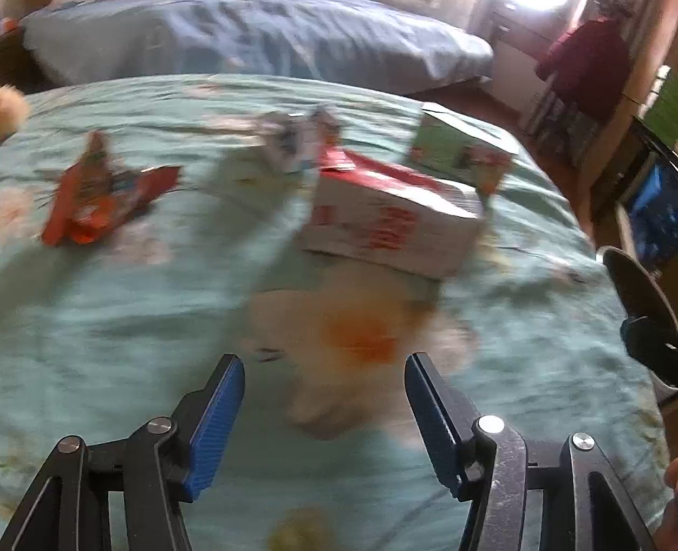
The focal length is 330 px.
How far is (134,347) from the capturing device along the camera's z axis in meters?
0.124

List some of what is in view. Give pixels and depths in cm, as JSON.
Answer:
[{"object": "green carton", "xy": [461, 156], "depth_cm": 24.8}, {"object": "small crumpled packet", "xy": [292, 142], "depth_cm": 19.7}, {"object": "teal bedspread", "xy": [103, 336], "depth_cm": 12.2}, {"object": "red-and-white carton", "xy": [390, 223], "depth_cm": 16.3}, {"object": "orange wrapper", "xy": [103, 196], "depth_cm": 13.7}]

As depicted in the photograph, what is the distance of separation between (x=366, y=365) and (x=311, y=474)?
54 millimetres

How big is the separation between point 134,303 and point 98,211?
2.06 inches

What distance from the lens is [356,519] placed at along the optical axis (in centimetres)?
10.1

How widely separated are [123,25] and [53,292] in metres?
0.500

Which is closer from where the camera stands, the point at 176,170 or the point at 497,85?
the point at 176,170

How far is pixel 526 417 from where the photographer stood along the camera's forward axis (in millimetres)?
142

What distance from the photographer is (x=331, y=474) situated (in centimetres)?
11.2

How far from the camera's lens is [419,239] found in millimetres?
167

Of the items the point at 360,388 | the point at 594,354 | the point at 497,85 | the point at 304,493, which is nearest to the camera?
the point at 304,493

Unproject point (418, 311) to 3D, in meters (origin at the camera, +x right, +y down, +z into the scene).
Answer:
(0.041, 0.019, 0.169)

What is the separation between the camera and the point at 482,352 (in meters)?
0.163

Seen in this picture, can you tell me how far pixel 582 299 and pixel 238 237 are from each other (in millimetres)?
253

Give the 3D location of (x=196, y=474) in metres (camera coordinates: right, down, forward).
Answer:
(-0.033, 0.047, 0.063)

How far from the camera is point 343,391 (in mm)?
135

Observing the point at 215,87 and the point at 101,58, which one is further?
the point at 101,58

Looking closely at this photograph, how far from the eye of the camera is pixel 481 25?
1.368 metres
